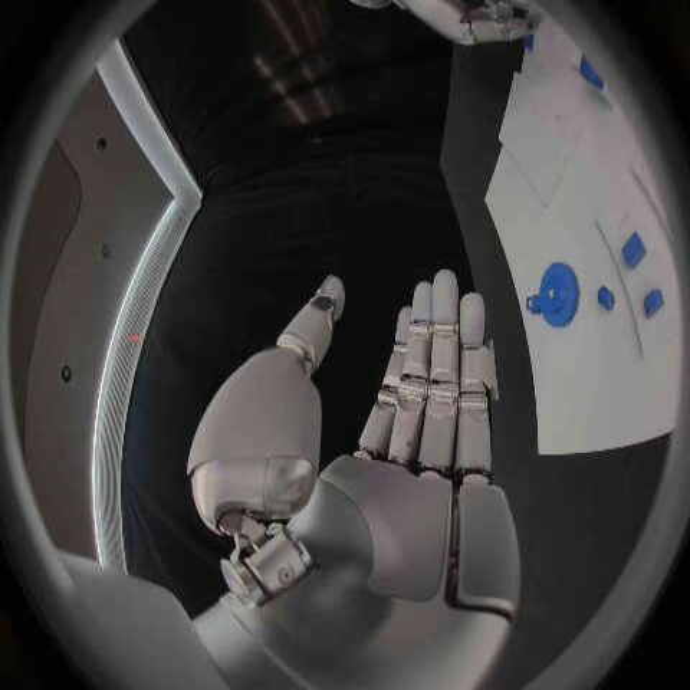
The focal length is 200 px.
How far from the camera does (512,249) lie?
0.786 feet

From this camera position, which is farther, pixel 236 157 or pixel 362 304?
pixel 236 157

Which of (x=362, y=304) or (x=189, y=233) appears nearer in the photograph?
(x=362, y=304)

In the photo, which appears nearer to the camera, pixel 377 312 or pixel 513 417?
pixel 513 417

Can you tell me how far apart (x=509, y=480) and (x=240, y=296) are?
1069 mm

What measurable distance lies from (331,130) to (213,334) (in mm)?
1229

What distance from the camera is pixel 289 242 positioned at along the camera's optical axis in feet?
2.92

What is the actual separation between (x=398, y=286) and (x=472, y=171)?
424 mm

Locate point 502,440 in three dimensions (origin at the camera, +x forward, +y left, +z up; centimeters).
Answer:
(28.8, -29.1, -14.3)

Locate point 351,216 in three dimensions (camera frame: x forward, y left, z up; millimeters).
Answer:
(875, -17, 501)

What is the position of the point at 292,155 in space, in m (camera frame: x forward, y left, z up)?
(1.092, 0.382, 1.052)

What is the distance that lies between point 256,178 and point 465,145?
4.441 feet

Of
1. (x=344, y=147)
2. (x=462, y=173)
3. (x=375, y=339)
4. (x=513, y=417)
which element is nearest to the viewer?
(x=513, y=417)

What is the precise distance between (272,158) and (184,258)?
0.85 metres

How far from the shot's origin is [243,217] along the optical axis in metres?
1.03

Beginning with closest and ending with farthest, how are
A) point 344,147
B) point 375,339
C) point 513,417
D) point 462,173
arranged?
point 513,417 → point 462,173 → point 375,339 → point 344,147

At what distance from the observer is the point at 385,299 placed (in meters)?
0.72

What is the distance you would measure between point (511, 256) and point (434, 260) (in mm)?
513

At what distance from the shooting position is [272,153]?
3.651ft

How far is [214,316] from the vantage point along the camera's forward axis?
0.85 metres

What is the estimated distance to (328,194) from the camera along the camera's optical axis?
0.95 meters

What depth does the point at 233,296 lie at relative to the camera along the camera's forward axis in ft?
2.82

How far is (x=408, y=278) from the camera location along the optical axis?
73.2cm
